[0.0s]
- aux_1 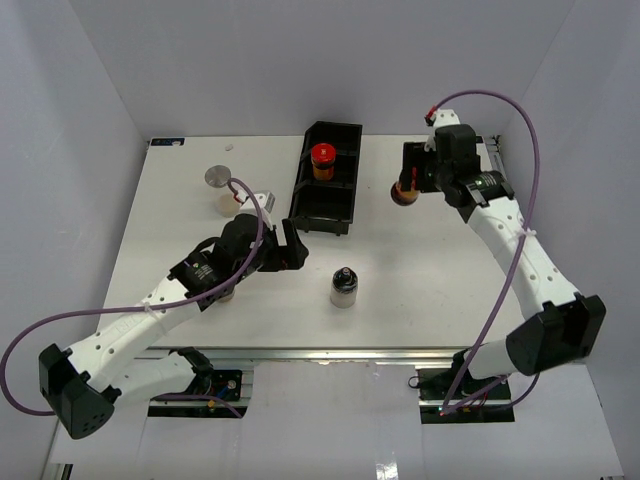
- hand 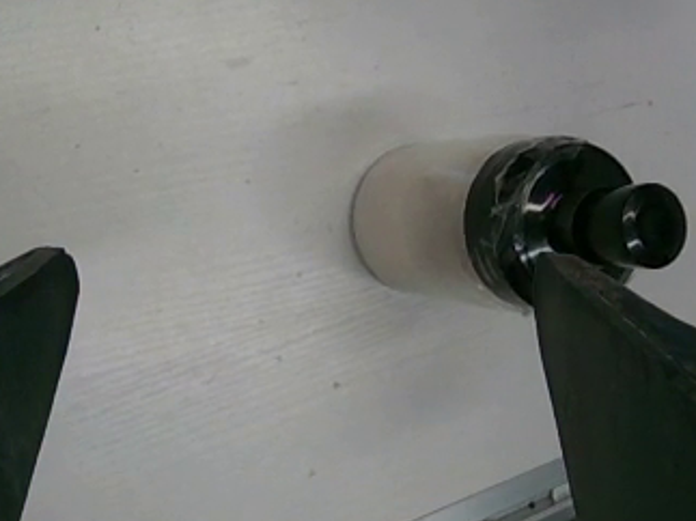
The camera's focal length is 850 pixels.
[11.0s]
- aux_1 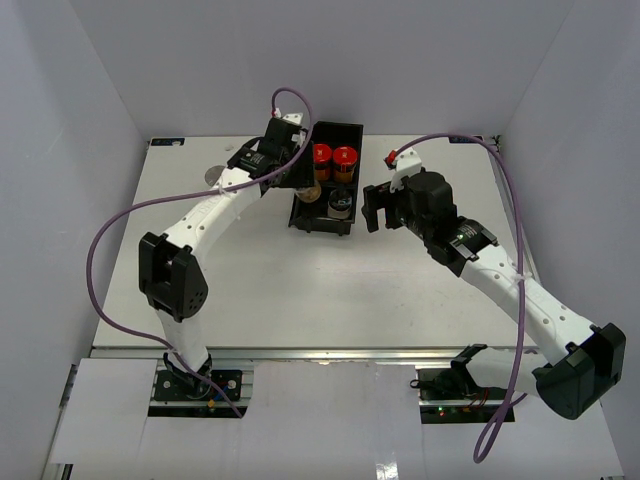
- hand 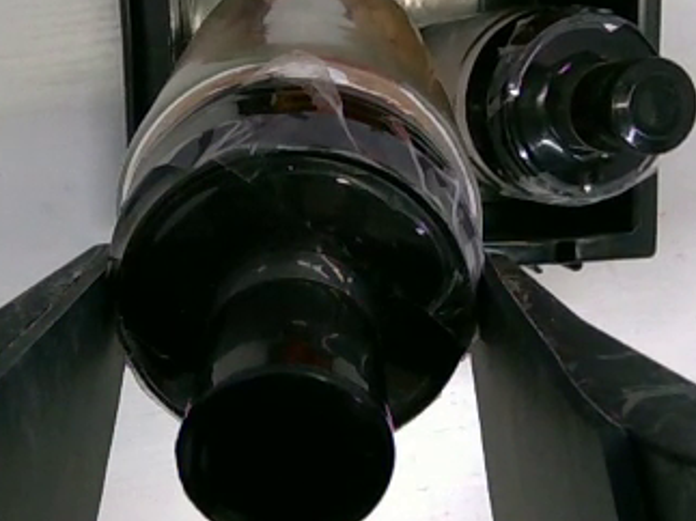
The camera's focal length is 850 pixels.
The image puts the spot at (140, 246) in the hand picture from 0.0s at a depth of 12.8 inches.
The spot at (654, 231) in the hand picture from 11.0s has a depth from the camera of 11.6 inches.
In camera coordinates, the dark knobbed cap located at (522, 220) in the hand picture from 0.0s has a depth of 10.4 inches.
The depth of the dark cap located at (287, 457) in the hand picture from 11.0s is 4.1 inches.
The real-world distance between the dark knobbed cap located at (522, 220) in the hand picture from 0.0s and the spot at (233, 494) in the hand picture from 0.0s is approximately 6.6 inches.
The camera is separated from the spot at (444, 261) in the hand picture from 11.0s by 5.0 inches.
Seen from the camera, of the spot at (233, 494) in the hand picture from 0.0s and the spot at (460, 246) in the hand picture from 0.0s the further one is the spot at (233, 494) in the hand picture from 0.0s.
